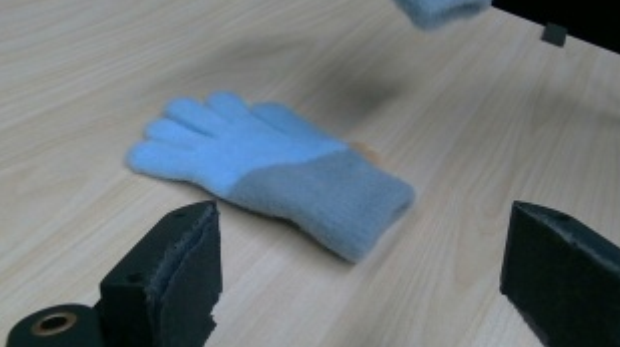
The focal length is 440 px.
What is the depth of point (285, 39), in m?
0.321
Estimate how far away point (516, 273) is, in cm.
9.6
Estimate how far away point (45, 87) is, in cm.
23.8
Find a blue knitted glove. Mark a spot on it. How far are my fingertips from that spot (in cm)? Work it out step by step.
Where the fingertips would meet: at (362, 231), depth ≈ 11.4 cm
Blue knitted glove: at (251, 153), depth ≈ 21.2 cm
Forward = object depth − fingertip depth = 21.2 − 11.4 = 9.8 cm
Right of the fingertips ≈ -4.5 cm
Down from the fingertips ≈ -3.1 cm
Straight-line distance = √(forward² + right² + down²) = √(9.8² + (-4.5)² + (-3.1)²) = 11.2 cm
